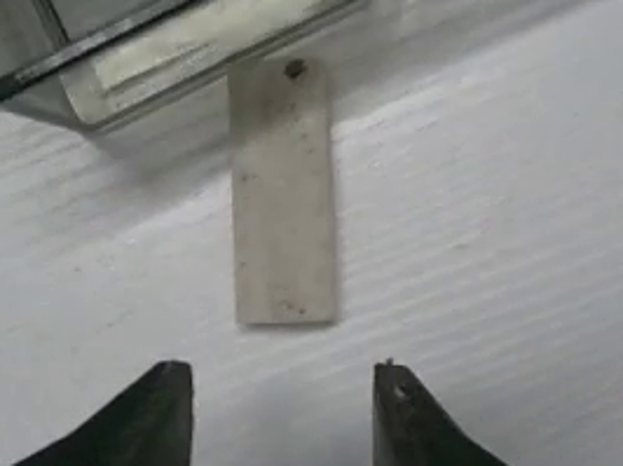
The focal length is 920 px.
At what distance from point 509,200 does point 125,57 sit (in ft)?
0.289

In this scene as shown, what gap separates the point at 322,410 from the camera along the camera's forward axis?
0.200 metres

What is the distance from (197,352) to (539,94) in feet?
0.304

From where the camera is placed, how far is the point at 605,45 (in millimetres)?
200

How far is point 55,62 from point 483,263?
0.336ft

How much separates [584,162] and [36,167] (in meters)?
0.119

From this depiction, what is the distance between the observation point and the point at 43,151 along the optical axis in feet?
0.662

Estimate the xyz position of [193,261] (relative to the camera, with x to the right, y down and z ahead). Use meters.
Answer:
(-0.026, 0.006, 0.201)

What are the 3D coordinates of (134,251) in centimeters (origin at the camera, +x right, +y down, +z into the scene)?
(-3.9, 0.4, 20.1)

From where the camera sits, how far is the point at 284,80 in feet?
0.627

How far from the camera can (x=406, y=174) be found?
20.0 cm

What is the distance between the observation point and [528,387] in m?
0.199

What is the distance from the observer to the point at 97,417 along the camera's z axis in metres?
0.115

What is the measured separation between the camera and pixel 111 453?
10.1 centimetres

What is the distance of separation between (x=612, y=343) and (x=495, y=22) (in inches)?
2.91

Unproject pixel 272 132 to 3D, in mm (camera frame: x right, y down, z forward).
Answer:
(-8, -21, 191)

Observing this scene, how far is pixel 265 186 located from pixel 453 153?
42mm

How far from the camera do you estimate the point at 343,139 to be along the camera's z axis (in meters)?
0.201
